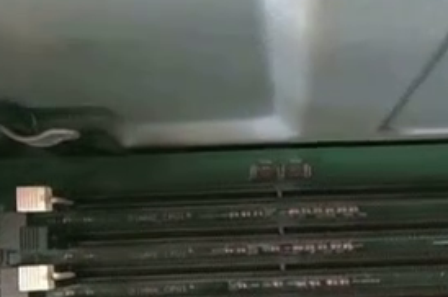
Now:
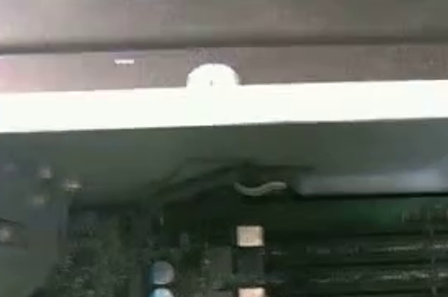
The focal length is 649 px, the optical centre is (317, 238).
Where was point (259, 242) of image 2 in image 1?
[44, 206]
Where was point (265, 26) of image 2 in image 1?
out of view
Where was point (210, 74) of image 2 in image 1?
out of view
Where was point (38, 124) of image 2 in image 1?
out of view
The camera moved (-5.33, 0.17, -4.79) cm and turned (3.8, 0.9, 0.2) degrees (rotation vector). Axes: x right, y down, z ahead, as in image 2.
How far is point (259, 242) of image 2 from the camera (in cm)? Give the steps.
Match in image 1: (44, 206)
Lens distortion: small
Corrected for the turn = (44, 206) rotated by (-3.8, -0.9, -0.2) degrees = (32, 250)
Shift in x = 32 - 259 = -227 px
Pixels from centre = 32 - 317 = -285 px
Depth = (focal length · move right - pixels from centre · move ahead) / shift = (649 · (-5.33) - (-285) · (-4.79)) / (-227) = (-3459.17 - 1365.15) / (-227) = -4824.32 / (-227) = 21.3 cm
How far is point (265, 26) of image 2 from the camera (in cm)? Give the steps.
Match in image 1: out of view, so can't triangulate
Depth ≈ 8.3 cm
